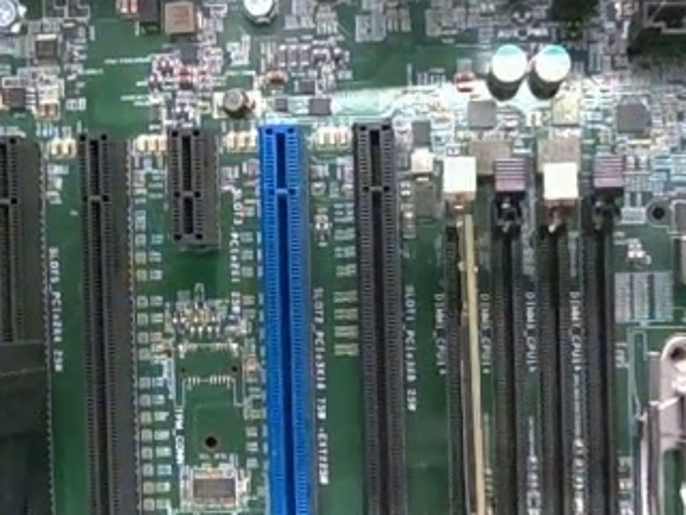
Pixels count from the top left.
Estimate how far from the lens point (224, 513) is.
194 millimetres
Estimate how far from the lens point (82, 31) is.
204 millimetres
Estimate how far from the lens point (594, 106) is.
189 millimetres
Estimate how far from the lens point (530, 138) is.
190 millimetres
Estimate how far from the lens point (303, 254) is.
188 millimetres
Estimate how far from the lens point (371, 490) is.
185 millimetres
